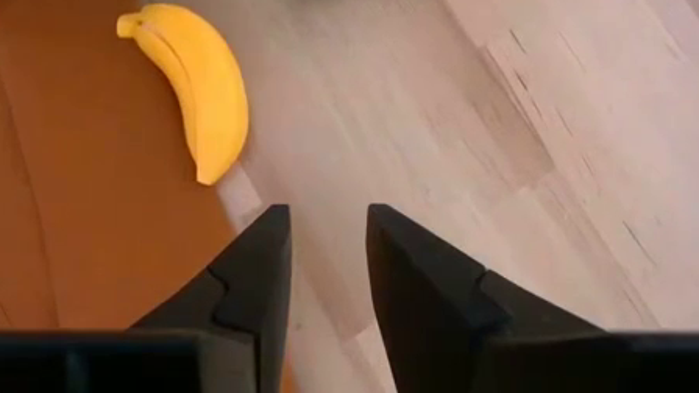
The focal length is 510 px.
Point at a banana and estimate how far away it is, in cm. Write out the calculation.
Pixel: (183, 42)
Opposite edges: (153, 4), (236, 156)
Span in pixels = √((236 − 153)² + (156 − 4)²) = 173 px
Physical span ≈ 8.8 cm
Depth = focal length × physical span / span in pixels = 510 × 8.8 / 173 = 25.9 cm
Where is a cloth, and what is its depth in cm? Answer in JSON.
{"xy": [19, 116], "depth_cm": 26.4}
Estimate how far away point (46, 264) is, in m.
0.26
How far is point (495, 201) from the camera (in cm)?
25.8
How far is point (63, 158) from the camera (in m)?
0.26
